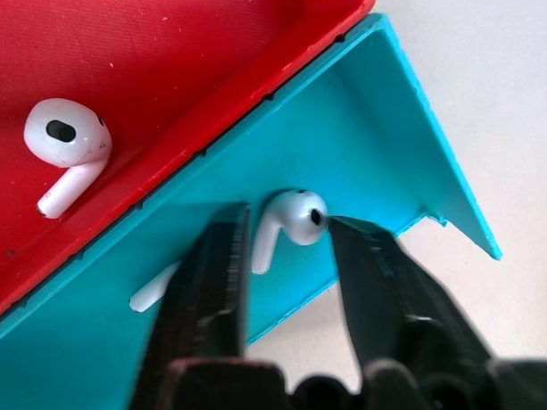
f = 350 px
The blue tray near (360, 124) — depth? In mm, please.
102 millimetres.
Tell me how far into the scene the small white earbud near (293, 211) sits, measured from the camera. In mm, please.
98 millimetres.
What's the depth of the point at (531, 169) in this frame? In mm, please.
127 millimetres.
distance camera the point at (103, 31)
In mm, please.
84 millimetres.
So is the point at (148, 108) further from the camera than 42 millimetres, would you say?
Yes.
